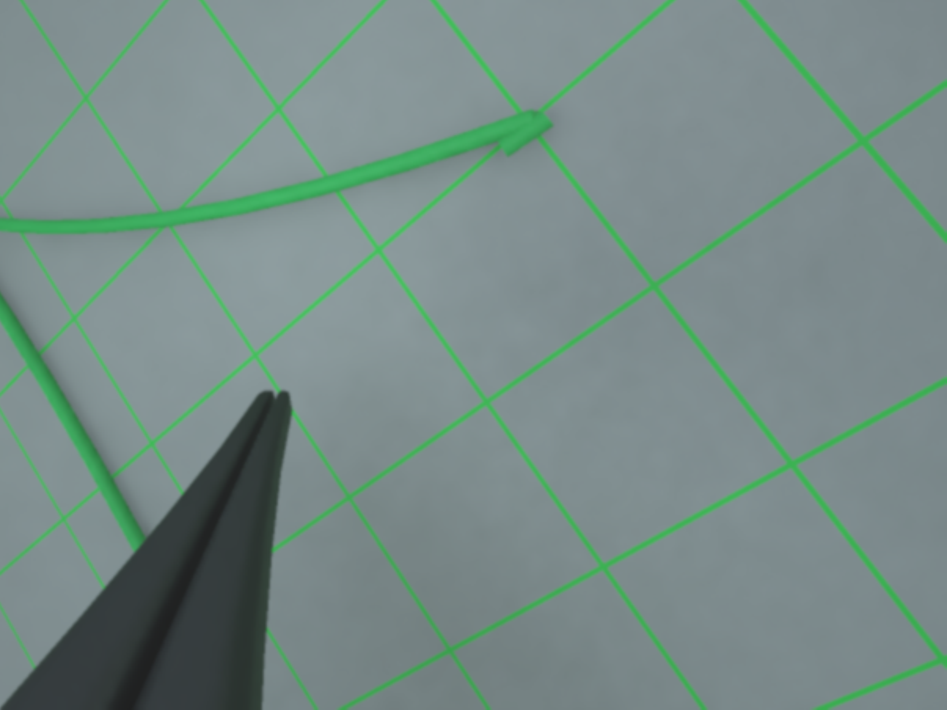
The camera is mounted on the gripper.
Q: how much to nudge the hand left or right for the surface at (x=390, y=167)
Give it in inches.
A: right by 0.7
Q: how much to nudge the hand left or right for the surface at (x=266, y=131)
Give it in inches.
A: left by 0.8
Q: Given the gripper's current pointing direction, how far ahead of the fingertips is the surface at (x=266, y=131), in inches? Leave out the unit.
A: 3.1
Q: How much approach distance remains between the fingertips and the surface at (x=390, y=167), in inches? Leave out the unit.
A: 2.3
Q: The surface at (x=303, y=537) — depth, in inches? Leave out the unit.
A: 6.2
